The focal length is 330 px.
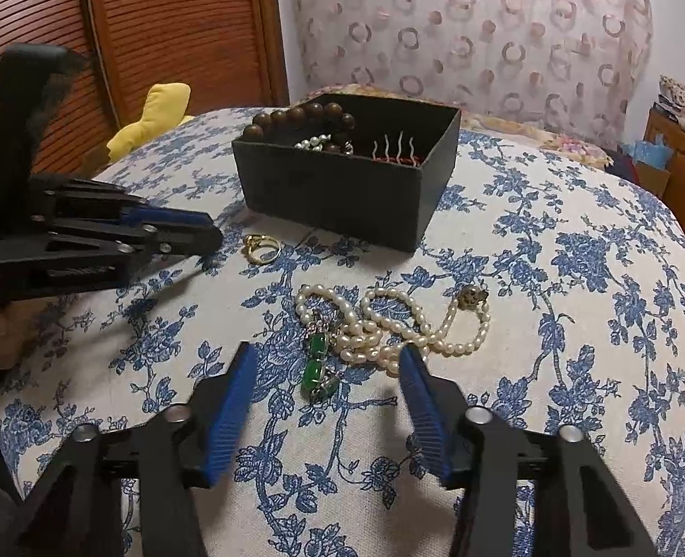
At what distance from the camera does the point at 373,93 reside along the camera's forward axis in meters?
1.290

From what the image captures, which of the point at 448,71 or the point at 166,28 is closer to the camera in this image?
the point at 166,28

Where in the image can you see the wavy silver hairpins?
[398, 155]

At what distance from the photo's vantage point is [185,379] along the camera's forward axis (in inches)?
5.48

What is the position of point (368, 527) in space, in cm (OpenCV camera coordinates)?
(1.0, 9.0, 9.4)

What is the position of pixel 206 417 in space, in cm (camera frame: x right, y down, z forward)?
(-3.5, 3.6, 7.5)

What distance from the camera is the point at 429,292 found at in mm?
172

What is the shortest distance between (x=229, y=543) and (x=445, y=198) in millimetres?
249

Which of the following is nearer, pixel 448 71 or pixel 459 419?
pixel 459 419

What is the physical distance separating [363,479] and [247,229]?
17.3 cm

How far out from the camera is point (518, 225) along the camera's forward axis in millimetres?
209

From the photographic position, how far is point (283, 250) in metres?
0.202

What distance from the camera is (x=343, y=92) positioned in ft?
4.148

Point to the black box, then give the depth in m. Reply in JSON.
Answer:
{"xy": [346, 187], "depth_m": 0.180}

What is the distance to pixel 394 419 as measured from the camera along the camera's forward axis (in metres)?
0.125

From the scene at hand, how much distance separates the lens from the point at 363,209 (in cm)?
18.5

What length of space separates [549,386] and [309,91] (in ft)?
8.127

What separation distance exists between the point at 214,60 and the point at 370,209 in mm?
1139

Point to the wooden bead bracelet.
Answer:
[303,118]

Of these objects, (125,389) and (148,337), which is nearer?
(125,389)
